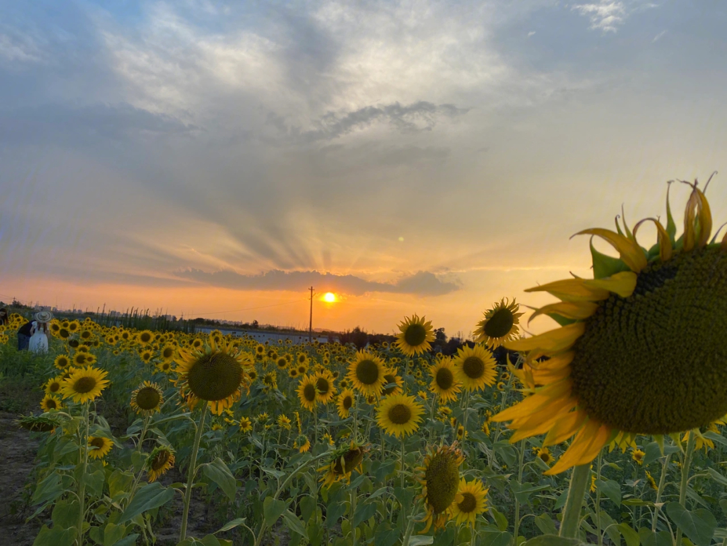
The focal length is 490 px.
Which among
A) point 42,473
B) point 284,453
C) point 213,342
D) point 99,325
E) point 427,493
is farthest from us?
point 99,325

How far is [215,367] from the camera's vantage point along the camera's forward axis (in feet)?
10.9

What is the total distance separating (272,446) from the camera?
5484 millimetres

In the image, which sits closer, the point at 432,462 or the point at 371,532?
the point at 432,462

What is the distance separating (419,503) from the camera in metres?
2.74

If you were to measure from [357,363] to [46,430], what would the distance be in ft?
10.4

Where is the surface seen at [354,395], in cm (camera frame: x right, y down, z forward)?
(-12, 159, 635)

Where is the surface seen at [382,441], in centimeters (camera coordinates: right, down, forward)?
(18, 160, 465)

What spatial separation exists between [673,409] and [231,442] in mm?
6643

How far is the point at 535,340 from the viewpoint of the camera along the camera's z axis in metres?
1.33

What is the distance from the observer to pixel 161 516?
5.25 m

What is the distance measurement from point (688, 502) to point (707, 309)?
5.43m

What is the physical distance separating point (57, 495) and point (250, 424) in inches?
138

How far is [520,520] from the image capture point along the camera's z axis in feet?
12.0

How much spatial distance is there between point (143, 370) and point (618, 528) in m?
9.32

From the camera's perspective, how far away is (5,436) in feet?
25.4

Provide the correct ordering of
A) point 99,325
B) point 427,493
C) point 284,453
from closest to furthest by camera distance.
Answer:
point 427,493
point 284,453
point 99,325

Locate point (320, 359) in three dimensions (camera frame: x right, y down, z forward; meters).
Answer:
(-1.36, 2.76, 15.59)

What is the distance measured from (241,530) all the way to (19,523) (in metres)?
2.24

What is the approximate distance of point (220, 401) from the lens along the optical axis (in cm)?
363

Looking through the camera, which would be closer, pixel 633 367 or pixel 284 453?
pixel 633 367

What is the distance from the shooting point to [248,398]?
6.71 meters

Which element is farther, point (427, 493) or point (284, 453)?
point (284, 453)
